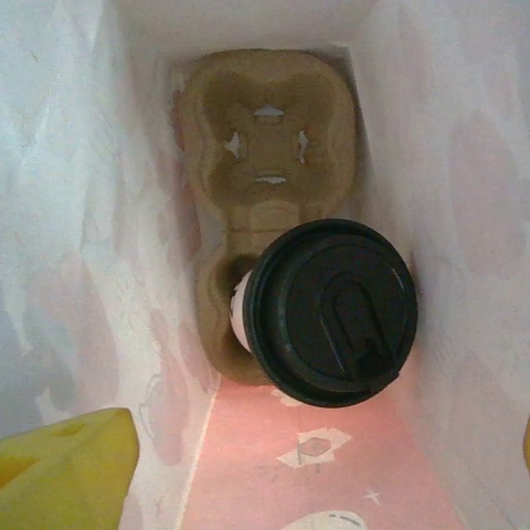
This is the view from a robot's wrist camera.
If the photo were rotated 90 degrees clockwise, which would be further left: the cardboard carrier at 325,102 or the lidded coffee at 331,311?
[a] the cardboard carrier
[b] the lidded coffee
-> b
Which of the cardboard carrier at 325,102 or the lidded coffee at 331,311 could the wrist camera touch with a longer straight move?
[a] the cardboard carrier
[b] the lidded coffee
-> a
If a fog effect that thickens with distance were added to this image, which of the cardboard carrier at 325,102 or the lidded coffee at 331,311 would stay more clearly visible?
[a] the cardboard carrier
[b] the lidded coffee
-> b
